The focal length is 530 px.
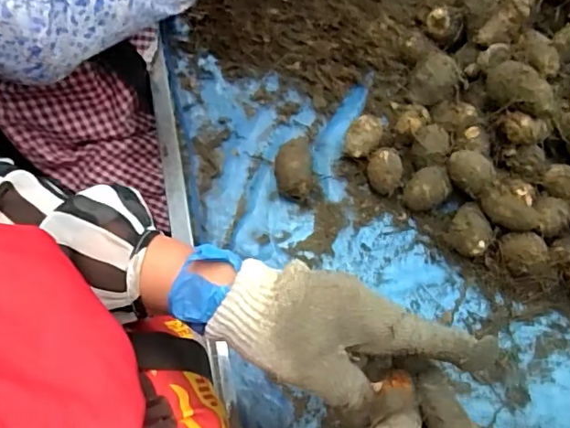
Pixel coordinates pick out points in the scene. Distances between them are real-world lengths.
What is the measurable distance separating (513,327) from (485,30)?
29.9cm

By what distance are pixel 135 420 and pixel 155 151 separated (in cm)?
43.8

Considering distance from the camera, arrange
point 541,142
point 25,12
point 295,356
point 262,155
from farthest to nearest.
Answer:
point 262,155, point 541,142, point 25,12, point 295,356

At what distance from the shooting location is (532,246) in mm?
469

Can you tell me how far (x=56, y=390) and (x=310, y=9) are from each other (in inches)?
20.67

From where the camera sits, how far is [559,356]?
45.6 cm

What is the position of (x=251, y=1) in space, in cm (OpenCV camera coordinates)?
(-3.5, -23.3, 63.1)

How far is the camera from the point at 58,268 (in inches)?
10.97

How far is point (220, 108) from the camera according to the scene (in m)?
0.608

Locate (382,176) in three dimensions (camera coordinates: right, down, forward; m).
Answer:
(0.098, -0.035, 0.525)

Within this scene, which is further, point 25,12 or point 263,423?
point 263,423

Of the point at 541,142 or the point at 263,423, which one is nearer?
the point at 263,423

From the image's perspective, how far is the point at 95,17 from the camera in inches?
17.17

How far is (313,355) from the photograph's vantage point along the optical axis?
0.299 meters

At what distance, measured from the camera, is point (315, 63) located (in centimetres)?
61.2

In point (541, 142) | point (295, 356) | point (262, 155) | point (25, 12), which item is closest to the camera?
point (295, 356)

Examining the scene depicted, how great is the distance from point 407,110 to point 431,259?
0.500 ft

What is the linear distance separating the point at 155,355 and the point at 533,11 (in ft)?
1.630

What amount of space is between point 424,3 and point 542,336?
1.241 feet

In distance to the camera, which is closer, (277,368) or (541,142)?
(277,368)

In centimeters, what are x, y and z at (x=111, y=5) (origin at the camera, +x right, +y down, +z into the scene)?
(-13.1, -15.6, 44.0)

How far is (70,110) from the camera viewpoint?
1.911ft

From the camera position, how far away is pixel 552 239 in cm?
48.4
